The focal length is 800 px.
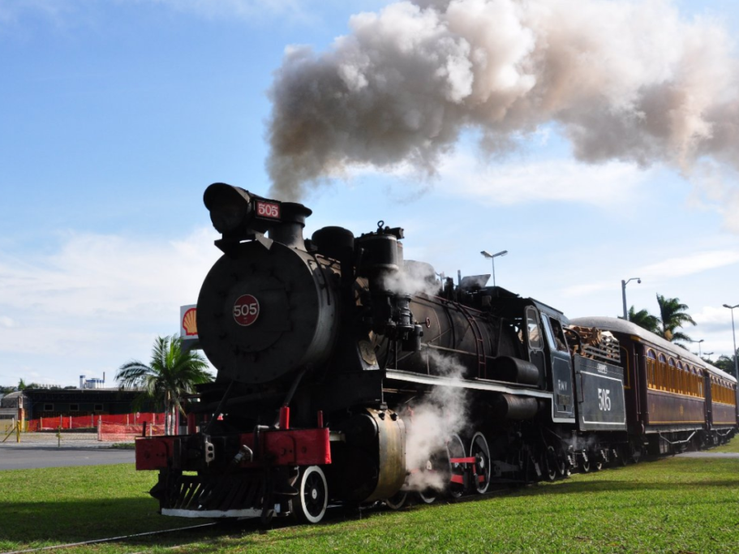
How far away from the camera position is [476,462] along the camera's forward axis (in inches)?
465

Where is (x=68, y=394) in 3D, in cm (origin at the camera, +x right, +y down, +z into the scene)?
(-2059, 805, 5461)

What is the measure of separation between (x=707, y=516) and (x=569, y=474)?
7.61 meters

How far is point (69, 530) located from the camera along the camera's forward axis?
866 cm

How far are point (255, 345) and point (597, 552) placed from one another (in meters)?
4.55

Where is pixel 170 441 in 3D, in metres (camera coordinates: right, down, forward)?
(-2.18, 1.81, 8.76)

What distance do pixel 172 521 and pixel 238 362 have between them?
2.14 m

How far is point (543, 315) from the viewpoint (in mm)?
14462

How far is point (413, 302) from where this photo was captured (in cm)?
1019

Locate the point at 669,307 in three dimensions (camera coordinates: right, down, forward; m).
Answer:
(22.43, 2.31, 59.22)

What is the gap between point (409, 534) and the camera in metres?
7.30

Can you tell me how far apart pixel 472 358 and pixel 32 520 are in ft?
20.7

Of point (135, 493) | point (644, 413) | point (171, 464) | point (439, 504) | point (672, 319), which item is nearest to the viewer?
point (171, 464)

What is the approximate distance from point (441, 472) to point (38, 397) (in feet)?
166

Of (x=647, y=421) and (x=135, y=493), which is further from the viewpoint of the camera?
(x=647, y=421)

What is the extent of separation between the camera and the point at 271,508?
811 centimetres

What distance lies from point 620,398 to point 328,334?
11.3 meters

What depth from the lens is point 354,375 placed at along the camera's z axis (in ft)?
29.8

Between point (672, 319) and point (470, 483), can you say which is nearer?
point (470, 483)

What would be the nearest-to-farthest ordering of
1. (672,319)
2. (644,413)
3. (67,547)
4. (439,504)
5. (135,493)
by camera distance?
(67,547), (439,504), (135,493), (644,413), (672,319)

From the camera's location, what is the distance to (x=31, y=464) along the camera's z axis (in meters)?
20.6

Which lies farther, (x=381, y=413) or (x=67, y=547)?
(x=381, y=413)

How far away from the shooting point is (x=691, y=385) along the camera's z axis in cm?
2624
